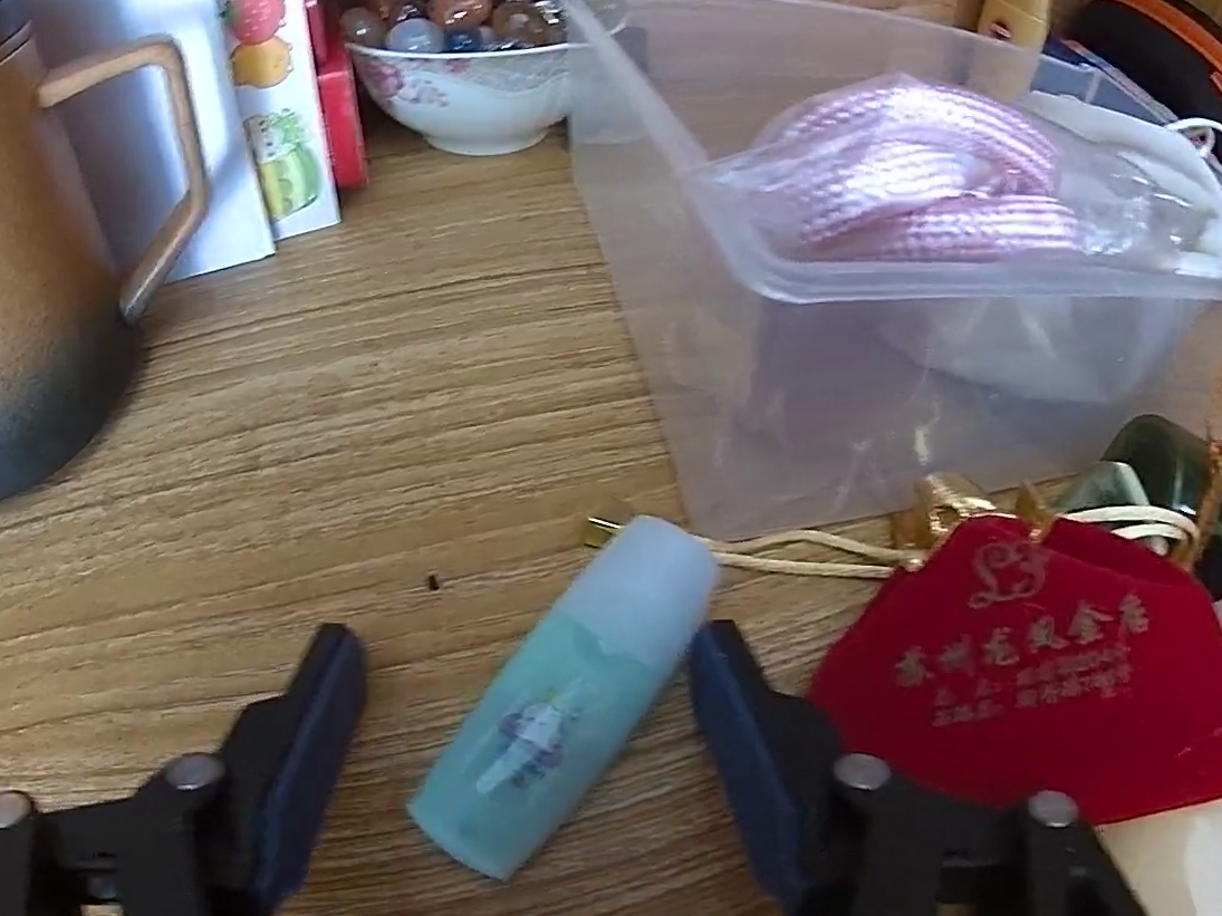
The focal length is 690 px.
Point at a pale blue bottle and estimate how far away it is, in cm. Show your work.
Position in the image: (570, 704)
Edge pixels: (514, 651), (628, 738)
Size in pixels = sqrt((628 - 514)^2 + (738 - 651)^2) = 143 px
Real size ≈ 2.4 cm
Depth = focal length * real size / size in pixels = 690 * 2.4 / 143 = 11.6 cm
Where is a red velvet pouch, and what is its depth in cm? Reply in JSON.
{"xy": [1045, 671], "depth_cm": 7.8}
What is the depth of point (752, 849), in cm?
7.7
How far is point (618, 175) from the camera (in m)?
0.15
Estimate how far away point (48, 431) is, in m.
0.14
